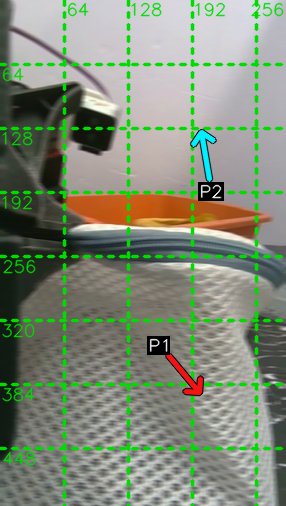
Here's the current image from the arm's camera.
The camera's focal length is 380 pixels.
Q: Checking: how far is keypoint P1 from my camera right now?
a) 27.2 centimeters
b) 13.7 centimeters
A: b)
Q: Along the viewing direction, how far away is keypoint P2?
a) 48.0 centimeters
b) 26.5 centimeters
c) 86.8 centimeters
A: c)
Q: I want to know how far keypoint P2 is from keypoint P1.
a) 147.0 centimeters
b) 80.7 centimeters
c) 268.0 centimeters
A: b)
